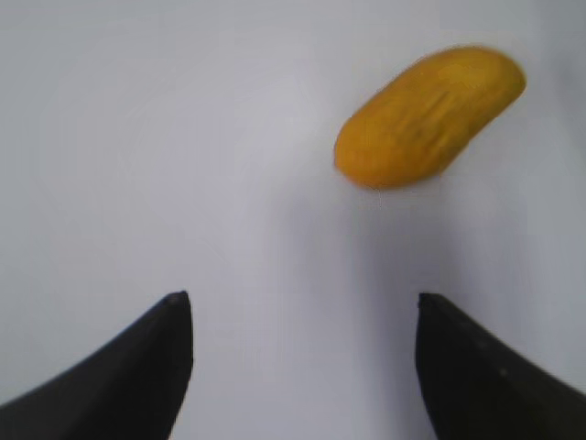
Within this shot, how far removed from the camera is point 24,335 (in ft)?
1.115

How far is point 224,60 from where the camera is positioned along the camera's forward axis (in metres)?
0.295

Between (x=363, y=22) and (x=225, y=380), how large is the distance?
265mm

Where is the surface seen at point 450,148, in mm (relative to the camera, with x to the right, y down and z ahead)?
(81, -31, 237)

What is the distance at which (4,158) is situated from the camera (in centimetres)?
32.0

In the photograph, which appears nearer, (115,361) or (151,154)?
(115,361)

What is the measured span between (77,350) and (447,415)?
1.035 feet

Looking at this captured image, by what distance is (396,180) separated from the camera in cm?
24.9

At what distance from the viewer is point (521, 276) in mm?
293

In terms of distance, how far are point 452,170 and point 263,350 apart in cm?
18.0

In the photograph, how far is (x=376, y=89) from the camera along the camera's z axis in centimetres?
28.9

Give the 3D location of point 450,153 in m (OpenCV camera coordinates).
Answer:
(0.082, -0.029, 0.240)

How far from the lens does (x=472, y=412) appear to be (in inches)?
3.37

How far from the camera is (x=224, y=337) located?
32.5cm

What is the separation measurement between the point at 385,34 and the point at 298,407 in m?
0.262

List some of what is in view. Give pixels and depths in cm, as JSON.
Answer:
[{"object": "yellow-orange fruit", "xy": [429, 115], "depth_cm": 23.0}]

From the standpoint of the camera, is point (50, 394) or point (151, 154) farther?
point (151, 154)
